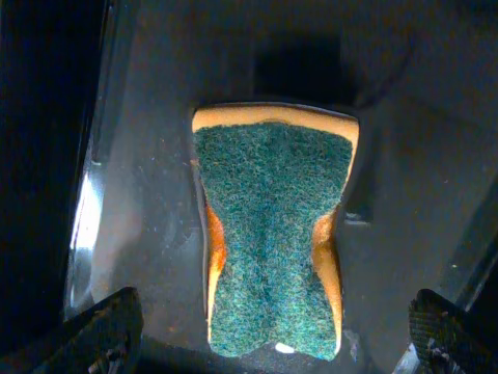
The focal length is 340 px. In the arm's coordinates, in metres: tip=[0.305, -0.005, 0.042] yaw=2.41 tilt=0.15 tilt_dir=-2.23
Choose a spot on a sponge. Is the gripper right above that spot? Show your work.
Sponge: pixel (275, 150)
Going straight down, the gripper lands at: (280, 263)
Error right in the picture ≈ -0.002 m
Error up in the picture ≈ 0.040 m
Picture right, in the arm's axes = (cos(yaw), sin(yaw)) = (cos(2.41), sin(2.41)) = (-0.744, 0.668)
Picture up, in the arm's axes = (-sin(yaw), cos(yaw)) = (-0.668, -0.744)
Move = error right × picture right + error up × picture up = -0.002 × (-0.744, 0.668) + 0.040 × (-0.668, -0.744) = (-0.025, -0.031) m
New position = tip + move = (0.305, -0.005) + (-0.025, -0.031) = (0.280, -0.036) m
Length of the move = √((-0.025)² + (-0.031)²) = 0.040 m
Lined up (within 0.02 m)? 0.040 ≥ 0.02, so no
